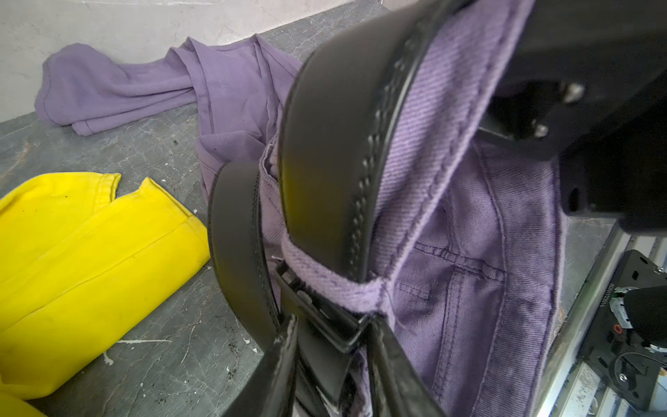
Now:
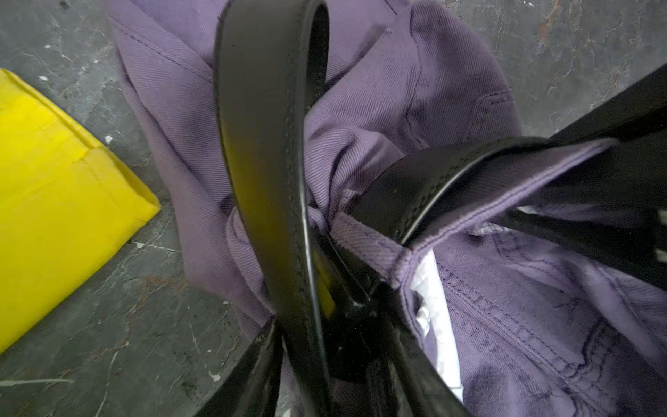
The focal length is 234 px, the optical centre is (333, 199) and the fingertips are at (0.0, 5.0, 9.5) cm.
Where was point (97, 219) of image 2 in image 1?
[190, 252]
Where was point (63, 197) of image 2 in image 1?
[174, 241]
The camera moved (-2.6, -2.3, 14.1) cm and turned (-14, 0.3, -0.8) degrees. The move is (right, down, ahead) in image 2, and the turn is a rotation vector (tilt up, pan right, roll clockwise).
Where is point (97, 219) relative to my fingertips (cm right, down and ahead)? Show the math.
In image 1: (190, 252)
Lens distortion: small
Without the rotation = (190, 252) rotated by (14, -0.3, 0.8) degrees = (191, 192)
Parallax in x = 191 - 97 = 94 px
Pixels from centre = 191 - 333 = -142 px
Depth = (focal length * move right - pixels from centre * move ahead) / parallax = (234 * (-2.6) - (-142) * 14.1) / 94 = (-608.4 - (-2002.2)) / 94 = 1393.8 / 94 = 14.8 cm
Right of the camera = (x - centre x) * depth / focal length = (97 - 333) * 14.8 / 234 = -14.9 cm
Down from the camera = (y - centre y) * depth / focal length = (219 - 199) * 14.8 / 234 = 1.3 cm
From the fingertips = (right, down, depth) - fingertips = (-14.9, 1.3, 14.8) - (0.0, 5.0, 9.5) = (-14.9, -3.7, 5.3) cm
If I closed now, would that point be between the fingertips? no
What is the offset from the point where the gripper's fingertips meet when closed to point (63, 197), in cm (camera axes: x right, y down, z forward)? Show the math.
In image 1: (174, 241)
Lens distortion: small
Without the rotation = (174, 241) rotated by (14, -0.3, 0.8) degrees = (174, 181)
Parallax in x = 174 - 63 = 111 px
Pixels from centre = 174 - 333 = -159 px
Depth = (focal length * move right - pixels from centre * move ahead) / parallax = (234 * (-2.6) - (-159) * 14.1) / 111 = (-608.4 - (-2241.9)) / 111 = 1633.5 / 111 = 14.7 cm
Right of the camera = (x - centre x) * depth / focal length = (63 - 333) * 14.7 / 234 = -17.0 cm
Down from the camera = (y - centre y) * depth / focal length = (197 - 199) * 14.7 / 234 = -0.1 cm
From the fingertips = (right, down, depth) - fingertips = (-17.0, -0.1, 14.7) - (0.0, 5.0, 9.5) = (-17.0, -5.1, 5.2) cm
If I closed now, would that point be between the fingertips? no
